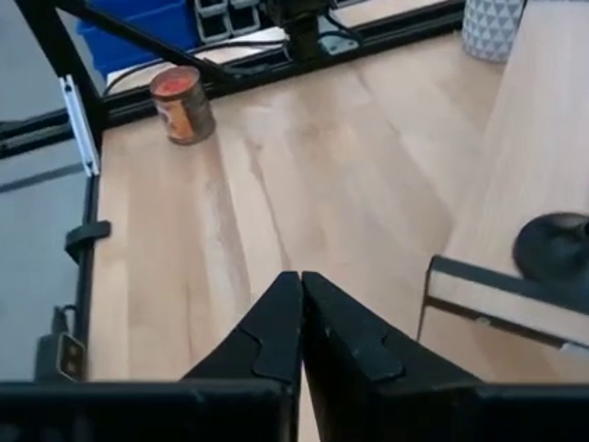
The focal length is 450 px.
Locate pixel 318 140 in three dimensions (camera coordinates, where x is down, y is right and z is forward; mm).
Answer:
(-117, 32, 653)

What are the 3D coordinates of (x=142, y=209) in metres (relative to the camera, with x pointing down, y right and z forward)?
(-0.016, -0.214, 0.615)

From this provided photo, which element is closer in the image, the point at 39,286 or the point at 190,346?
the point at 190,346

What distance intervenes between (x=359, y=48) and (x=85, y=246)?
1.778 feet

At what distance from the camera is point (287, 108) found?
2.357ft

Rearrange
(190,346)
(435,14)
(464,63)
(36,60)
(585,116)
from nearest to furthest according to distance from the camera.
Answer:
(585,116)
(190,346)
(464,63)
(435,14)
(36,60)

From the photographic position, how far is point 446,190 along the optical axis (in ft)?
1.82

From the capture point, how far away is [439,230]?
1.697 feet

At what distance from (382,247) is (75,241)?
398 mm

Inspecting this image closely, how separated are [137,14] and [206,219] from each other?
2.52m

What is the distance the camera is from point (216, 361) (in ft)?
0.21

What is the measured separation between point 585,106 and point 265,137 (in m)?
0.40

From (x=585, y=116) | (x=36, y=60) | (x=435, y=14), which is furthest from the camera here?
(x=36, y=60)

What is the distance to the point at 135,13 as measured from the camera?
2.70 metres

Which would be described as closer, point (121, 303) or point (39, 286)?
point (121, 303)

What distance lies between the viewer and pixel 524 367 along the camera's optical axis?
1.338ft

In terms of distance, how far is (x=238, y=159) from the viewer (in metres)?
0.65

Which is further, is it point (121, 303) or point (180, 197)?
point (180, 197)

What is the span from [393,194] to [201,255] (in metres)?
0.25

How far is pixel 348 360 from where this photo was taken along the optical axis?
66 millimetres

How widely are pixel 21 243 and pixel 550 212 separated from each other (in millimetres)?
2179

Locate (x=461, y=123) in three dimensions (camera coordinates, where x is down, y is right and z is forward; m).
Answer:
(-0.133, 0.225, 0.631)

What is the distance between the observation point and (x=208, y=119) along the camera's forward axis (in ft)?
2.26
